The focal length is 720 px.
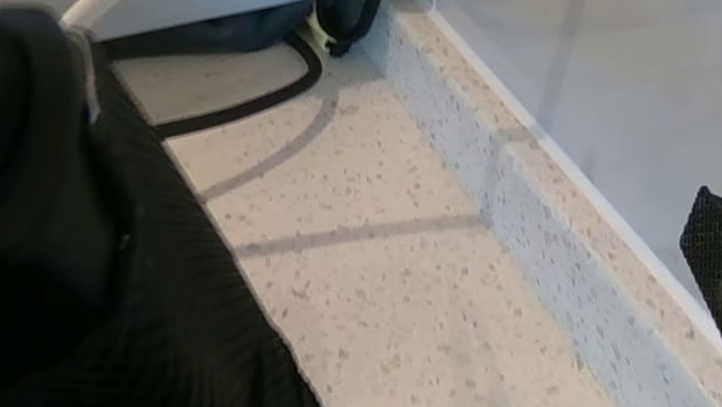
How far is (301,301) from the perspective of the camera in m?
0.26

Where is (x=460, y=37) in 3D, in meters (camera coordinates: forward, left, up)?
(0.304, -0.042, 0.069)

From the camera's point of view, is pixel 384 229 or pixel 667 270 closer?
pixel 667 270

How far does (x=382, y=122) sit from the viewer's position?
32.9cm

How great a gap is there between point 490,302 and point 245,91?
159 mm

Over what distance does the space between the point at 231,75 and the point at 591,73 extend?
0.607 ft

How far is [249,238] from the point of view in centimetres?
28.2

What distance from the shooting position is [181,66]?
36.0 centimetres

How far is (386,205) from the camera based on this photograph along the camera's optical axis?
0.960ft

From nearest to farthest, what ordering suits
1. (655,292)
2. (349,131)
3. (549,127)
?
(655,292) < (549,127) < (349,131)

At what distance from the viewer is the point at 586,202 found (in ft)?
0.78

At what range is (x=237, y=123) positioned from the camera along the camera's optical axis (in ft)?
1.08

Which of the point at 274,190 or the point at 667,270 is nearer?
the point at 667,270

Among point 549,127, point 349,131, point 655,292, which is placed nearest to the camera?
point 655,292

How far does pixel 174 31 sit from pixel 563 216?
21.9 centimetres

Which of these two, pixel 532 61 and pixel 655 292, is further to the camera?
pixel 532 61

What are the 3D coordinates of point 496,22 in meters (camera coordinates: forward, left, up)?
(0.277, -0.052, 0.068)

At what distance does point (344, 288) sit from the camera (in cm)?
26.4

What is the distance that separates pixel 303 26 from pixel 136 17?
8.2 centimetres

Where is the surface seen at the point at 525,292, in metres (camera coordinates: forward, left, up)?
(0.261, -0.060, -0.033)

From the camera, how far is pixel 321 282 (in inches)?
10.47

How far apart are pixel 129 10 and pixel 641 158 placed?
0.25 metres

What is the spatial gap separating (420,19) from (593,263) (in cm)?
14.5
